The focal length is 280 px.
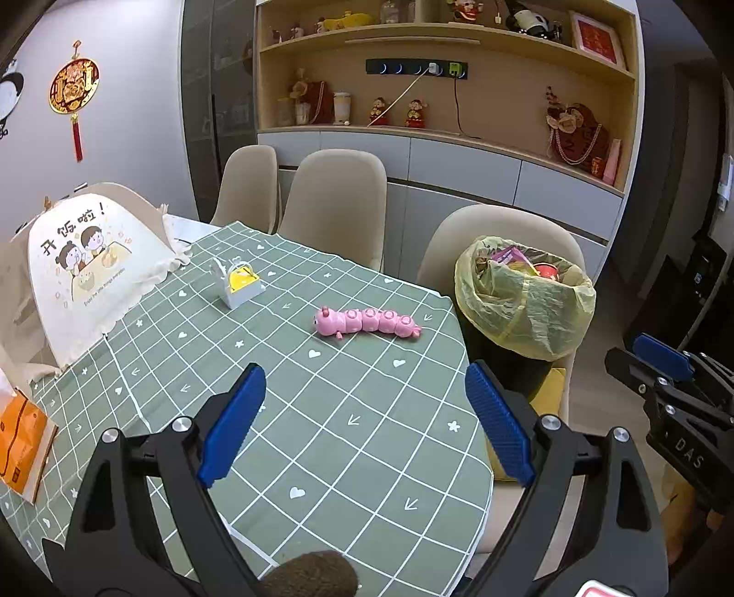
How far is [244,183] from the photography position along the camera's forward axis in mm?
1251

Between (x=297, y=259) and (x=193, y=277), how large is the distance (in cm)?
21.5

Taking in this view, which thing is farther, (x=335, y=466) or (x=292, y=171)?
(x=292, y=171)

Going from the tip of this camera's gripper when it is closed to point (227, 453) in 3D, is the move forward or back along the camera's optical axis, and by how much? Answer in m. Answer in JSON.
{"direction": "back", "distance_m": 0.060}

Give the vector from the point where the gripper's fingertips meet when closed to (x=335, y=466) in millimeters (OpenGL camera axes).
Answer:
(-28, -134, -106)

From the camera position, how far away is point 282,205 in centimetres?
129.2

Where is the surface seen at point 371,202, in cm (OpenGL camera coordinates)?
(2.3, 32.0, -96.6)

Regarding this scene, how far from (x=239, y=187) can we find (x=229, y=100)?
0.588 m

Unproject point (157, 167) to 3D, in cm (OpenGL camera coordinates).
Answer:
(-146.6, 88.7, -144.3)

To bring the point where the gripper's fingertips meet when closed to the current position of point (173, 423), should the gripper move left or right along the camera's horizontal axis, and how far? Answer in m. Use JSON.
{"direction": "left", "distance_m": 0.059}

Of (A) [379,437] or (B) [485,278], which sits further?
(B) [485,278]

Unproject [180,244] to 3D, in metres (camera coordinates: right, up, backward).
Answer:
(-0.469, 0.124, -0.597)

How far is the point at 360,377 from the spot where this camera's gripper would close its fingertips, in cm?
20.7

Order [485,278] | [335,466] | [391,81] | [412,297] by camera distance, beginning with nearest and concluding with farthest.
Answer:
[335,466] → [485,278] → [412,297] → [391,81]

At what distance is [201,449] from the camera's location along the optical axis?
0.199ft

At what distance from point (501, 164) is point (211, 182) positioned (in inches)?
68.68

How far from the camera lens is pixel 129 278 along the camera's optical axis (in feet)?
1.358

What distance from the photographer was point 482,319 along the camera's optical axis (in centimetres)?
38.3

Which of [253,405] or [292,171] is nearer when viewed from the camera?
[253,405]

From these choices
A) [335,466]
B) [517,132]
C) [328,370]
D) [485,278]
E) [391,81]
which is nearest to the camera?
[335,466]

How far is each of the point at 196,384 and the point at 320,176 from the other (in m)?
0.906

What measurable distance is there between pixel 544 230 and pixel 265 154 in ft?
4.023

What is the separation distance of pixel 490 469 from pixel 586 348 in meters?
1.686

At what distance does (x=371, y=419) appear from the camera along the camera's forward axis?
28.2 cm

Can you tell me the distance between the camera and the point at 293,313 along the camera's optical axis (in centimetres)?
41.2

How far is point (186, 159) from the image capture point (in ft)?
5.329

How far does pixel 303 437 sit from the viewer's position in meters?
0.260
